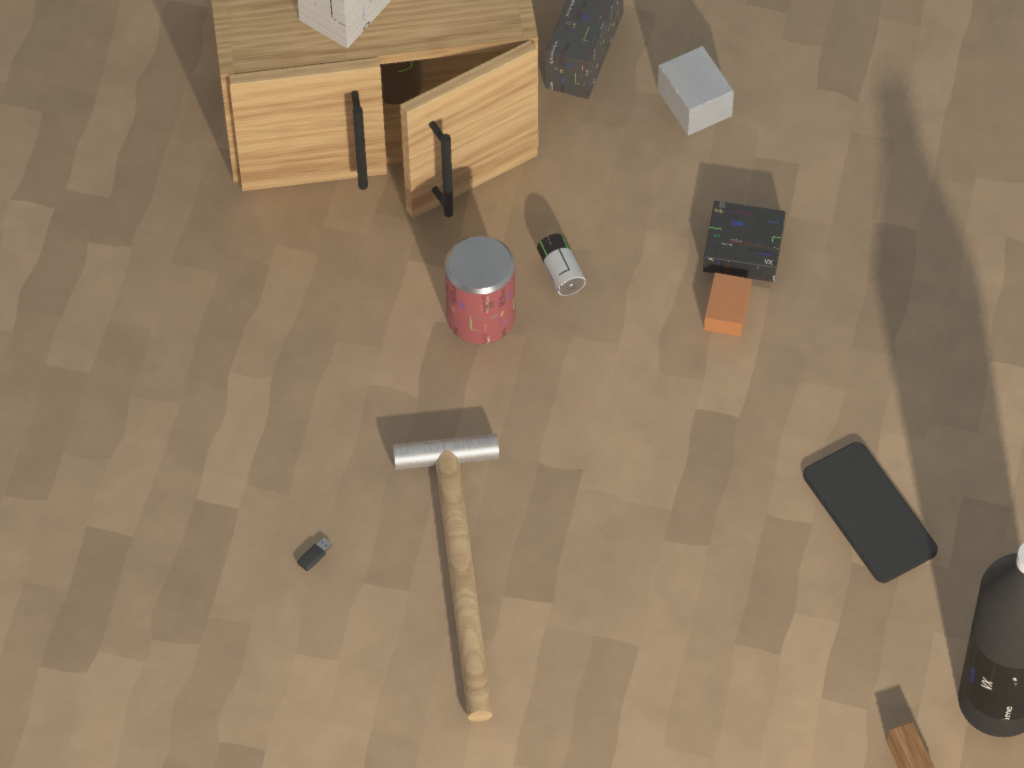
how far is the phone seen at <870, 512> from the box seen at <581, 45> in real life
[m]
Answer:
0.63 m.
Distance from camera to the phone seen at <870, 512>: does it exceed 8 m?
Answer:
Nope.
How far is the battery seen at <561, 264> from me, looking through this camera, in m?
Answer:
4.20 m.
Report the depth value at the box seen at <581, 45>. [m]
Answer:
4.30 m.
